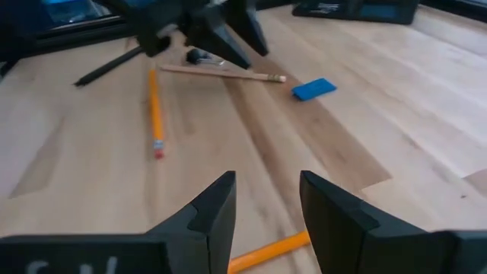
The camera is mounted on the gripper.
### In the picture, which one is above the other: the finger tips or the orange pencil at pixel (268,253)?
the finger tips

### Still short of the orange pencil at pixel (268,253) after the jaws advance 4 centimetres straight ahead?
no

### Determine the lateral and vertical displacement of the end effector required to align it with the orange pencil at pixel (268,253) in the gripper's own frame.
right: 0.1 centimetres, down: 6.5 centimetres

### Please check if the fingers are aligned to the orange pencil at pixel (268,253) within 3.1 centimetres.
no

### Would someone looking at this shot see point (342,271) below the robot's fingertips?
yes

